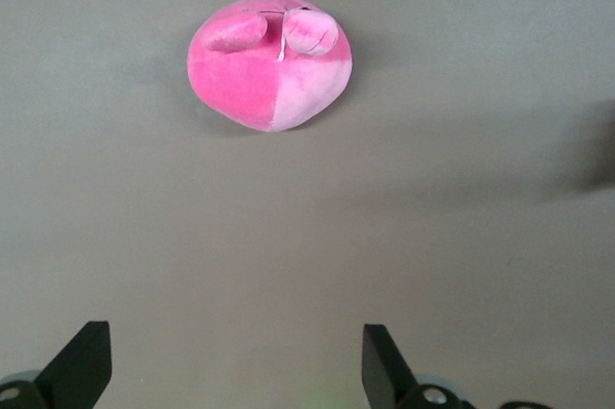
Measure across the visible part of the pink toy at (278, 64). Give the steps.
Real span ≈ 17.2 cm
Edge pixels: (201, 26), (338, 95)
Span in the image = √((338 - 201)² + (95 - 26)²) = 153 px
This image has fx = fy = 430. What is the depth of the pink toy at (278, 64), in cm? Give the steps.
Depth = focal length × real span / span in the image = 430 × 17.2 / 153 = 48.3 cm
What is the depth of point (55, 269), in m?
0.614
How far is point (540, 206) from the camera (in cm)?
58.1
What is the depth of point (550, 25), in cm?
53.9
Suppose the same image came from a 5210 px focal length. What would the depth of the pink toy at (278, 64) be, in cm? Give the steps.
Depth = focal length × real span / span in the image = 5210 × 17.2 / 153 = 585.7 cm
